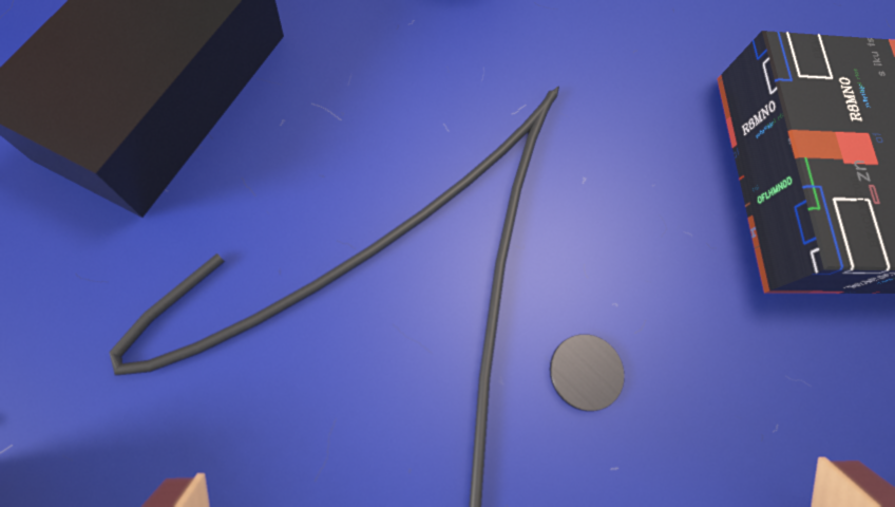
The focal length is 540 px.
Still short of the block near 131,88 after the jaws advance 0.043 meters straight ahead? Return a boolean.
true
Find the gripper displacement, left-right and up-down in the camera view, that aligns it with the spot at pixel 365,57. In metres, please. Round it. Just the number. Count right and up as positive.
(-0.04, 0.09)
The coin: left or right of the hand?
right
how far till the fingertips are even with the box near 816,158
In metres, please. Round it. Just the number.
0.09
